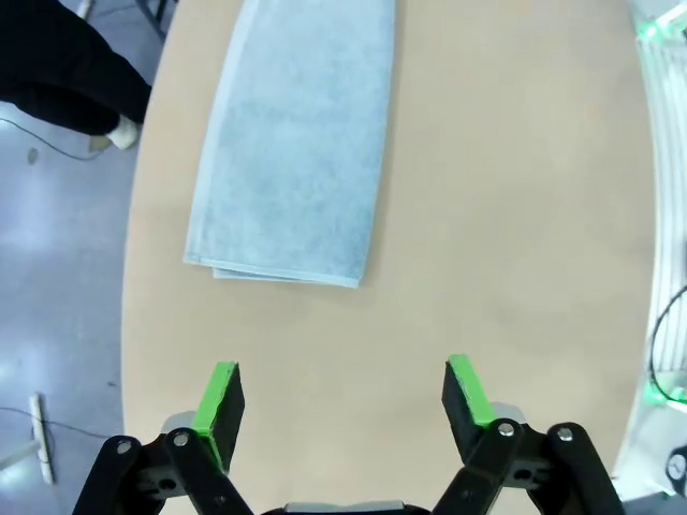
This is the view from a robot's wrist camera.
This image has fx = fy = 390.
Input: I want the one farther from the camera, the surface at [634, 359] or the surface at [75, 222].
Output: The farther one is the surface at [75, 222].
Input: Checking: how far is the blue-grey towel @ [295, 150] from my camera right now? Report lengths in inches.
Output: Somewhere near 14.5in.
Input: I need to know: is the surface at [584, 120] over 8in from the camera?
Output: Yes
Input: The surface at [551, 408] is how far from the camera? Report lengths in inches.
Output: 13.9in, roughly.
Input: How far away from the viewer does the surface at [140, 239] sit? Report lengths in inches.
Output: Somewhere near 15.2in.
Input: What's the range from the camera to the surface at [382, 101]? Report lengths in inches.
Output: That's 14.0in.
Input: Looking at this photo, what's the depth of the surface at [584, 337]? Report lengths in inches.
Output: It's 13.9in away.
